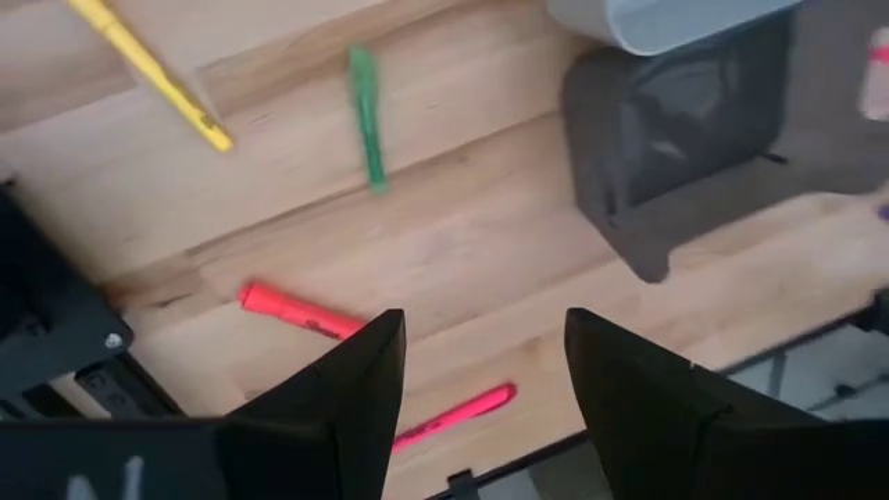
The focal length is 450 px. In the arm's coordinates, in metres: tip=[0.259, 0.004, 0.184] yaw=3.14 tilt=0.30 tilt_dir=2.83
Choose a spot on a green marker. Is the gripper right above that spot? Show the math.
Green marker: pixel (363, 68)
Going straight down, the gripper lands at: (376, 156)
Error right in the picture: about -0.004 m
Error up in the picture: about 0.051 m
Picture right, in the arm's axes = (cos(yaw), sin(yaw)) = (cos(3.14), sin(3.14)) = (-1.000, 0.002)
Picture up, in the arm's axes = (-sin(yaw), cos(yaw)) = (-0.002, -1.000)
Move = error right * picture right + error up * picture up = -0.004 * (-1.000, 0.002) + 0.051 * (-0.002, -1.000) = (0.004, -0.051) m
New position = tip + move = (0.259, 0.004) + (0.004, -0.051) = (0.263, -0.047) m
Length of the move = sqrt(0.004^2 + (-0.051)^2) = 0.051 m
Lined up (within 0.02 m)? 0.051 >= 0.02, so no
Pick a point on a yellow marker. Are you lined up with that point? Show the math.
Yellow marker: pixel (153, 68)
Going straight down, the gripper lands at: (376, 156)
Error right in the picture: about -0.112 m
Error up in the picture: about 0.054 m
Picture right, in the arm's axes = (cos(yaw), sin(yaw)) = (cos(3.14), sin(3.14)) = (-1.000, 0.002)
Picture up, in the arm's axes = (-sin(yaw), cos(yaw)) = (-0.002, -1.000)
Move = error right * picture right + error up * picture up = -0.112 * (-1.000, 0.002) + 0.054 * (-0.002, -1.000) = (0.112, -0.054) m
New position = tip + move = (0.259, 0.004) + (0.112, -0.054) = (0.371, -0.050) m
Length of the move = sqrt(0.112^2 + (-0.054)^2) = 0.124 m
Lined up (within 0.02 m)? 0.124 >= 0.02, so no
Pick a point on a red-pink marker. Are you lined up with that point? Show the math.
Red-pink marker: pixel (497, 396)
Going straight down, the gripper lands at: (376, 156)
Error right in the picture: about 0.093 m
Error up in the picture: about -0.225 m
Picture right, in the arm's axes = (cos(yaw), sin(yaw)) = (cos(3.14), sin(3.14)) = (-1.000, 0.002)
Picture up, in the arm's axes = (-sin(yaw), cos(yaw)) = (-0.002, -1.000)
Move = error right * picture right + error up * picture up = 0.093 * (-1.000, 0.002) + (-0.225) * (-0.002, -1.000) = (-0.093, 0.225) m
New position = tip + move = (0.259, 0.004) + (-0.093, 0.225) = (0.166, 0.229) m
Length of the move = sqrt((-0.093)^2 + 0.225^2) = 0.243 m
Lined up (within 0.02 m)? 0.243 >= 0.02, so no
